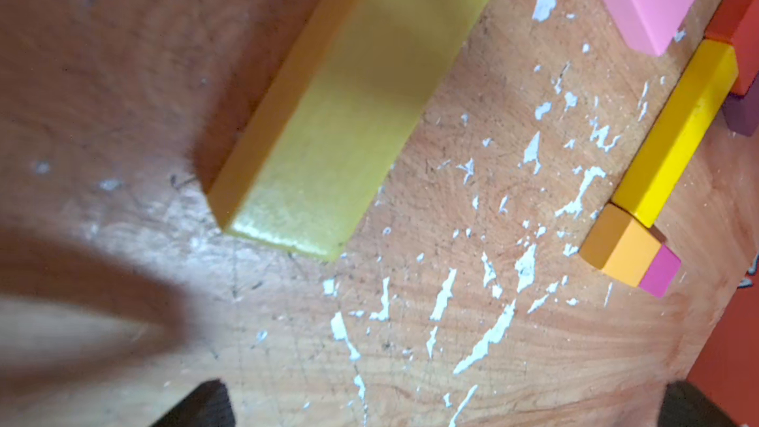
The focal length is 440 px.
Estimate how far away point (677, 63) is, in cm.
21.2
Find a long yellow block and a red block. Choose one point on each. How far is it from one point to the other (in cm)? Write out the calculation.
Long yellow block: pixel (381, 40), depth ≈ 8.9 cm
Red block: pixel (738, 23), depth ≈ 20.9 cm
Gap in the image plane ≈ 15.8 cm
Depth gap = 20.9 - 8.9 = 12.0 cm
Distance = sqrt(gap in the image plane^2 + depth gap^2) = sqrt(15.8^2 + 12.0^2) = 19.8 cm
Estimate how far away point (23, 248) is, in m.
0.074
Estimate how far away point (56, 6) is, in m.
0.066
